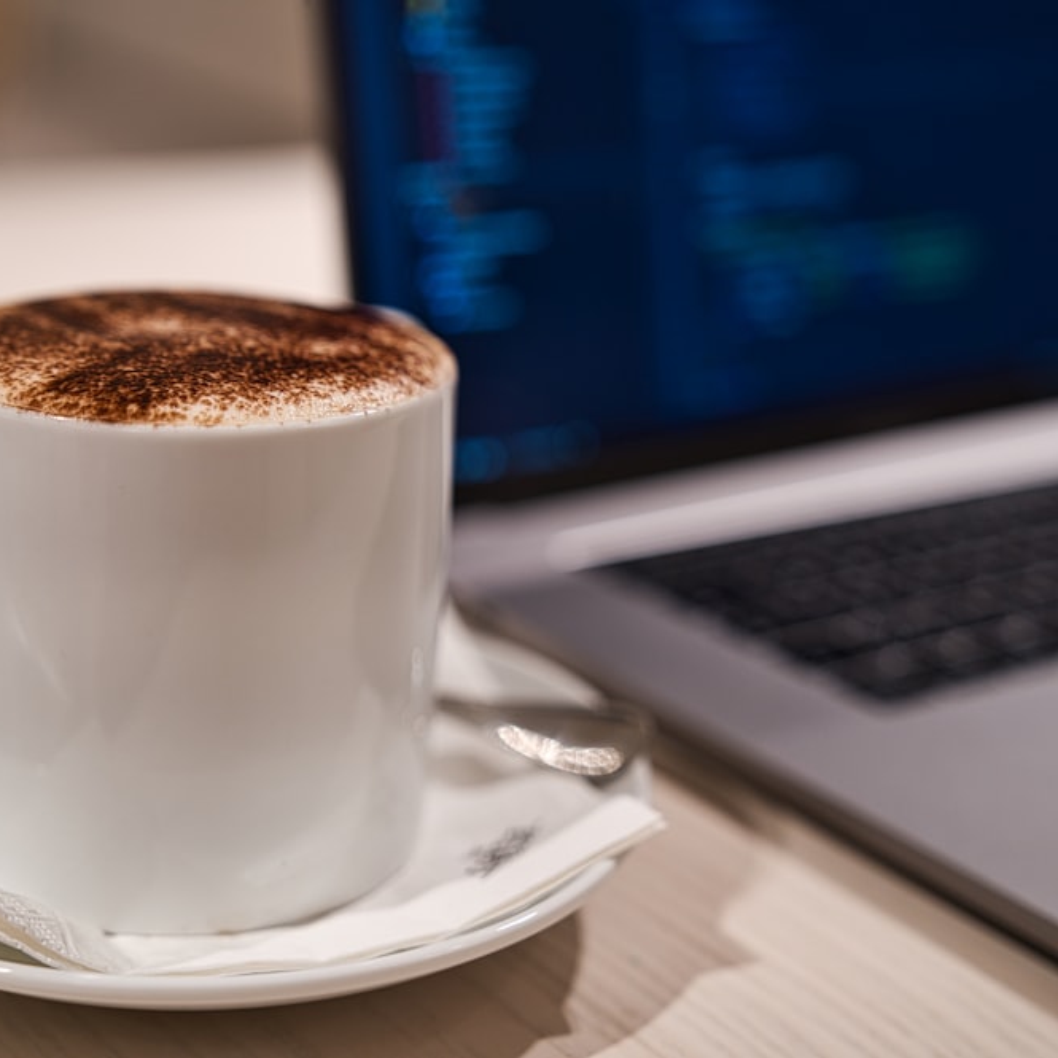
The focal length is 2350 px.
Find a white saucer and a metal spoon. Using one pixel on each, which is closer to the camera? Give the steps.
White saucer: at (0, 968), depth ≈ 34.3 cm
Metal spoon: at (562, 732), depth ≈ 42.4 cm
Depths: 34.3 < 42.4
Answer: white saucer
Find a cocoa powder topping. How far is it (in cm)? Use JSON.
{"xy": [183, 358], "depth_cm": 36.7}
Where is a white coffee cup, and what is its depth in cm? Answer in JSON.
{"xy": [180, 603], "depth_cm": 35.5}
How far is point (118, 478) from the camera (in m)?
0.347
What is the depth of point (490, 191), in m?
0.543
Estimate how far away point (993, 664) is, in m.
0.471
